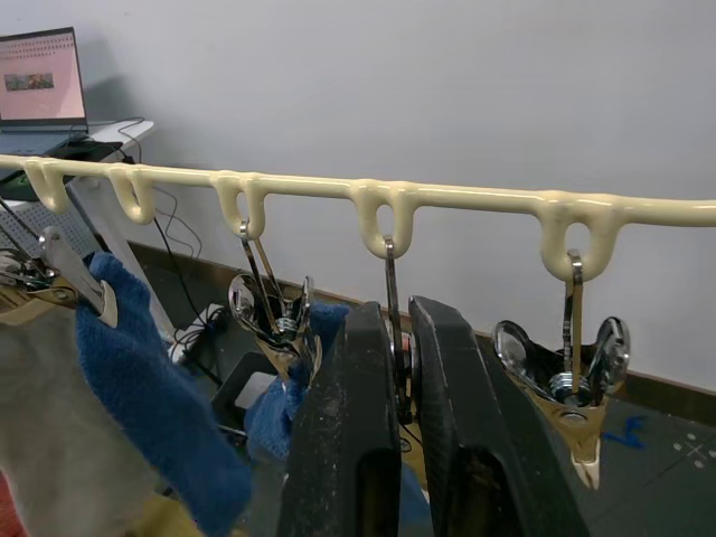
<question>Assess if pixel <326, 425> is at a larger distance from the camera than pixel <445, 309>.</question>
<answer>No.</answer>
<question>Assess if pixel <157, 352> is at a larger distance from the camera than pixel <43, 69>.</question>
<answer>No.</answer>
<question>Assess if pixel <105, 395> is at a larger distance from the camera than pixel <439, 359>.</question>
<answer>Yes.</answer>
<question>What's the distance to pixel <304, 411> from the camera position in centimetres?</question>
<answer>6.8</answer>
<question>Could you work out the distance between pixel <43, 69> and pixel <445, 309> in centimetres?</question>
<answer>142.3</answer>
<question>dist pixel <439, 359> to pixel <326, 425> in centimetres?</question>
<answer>2.2</answer>
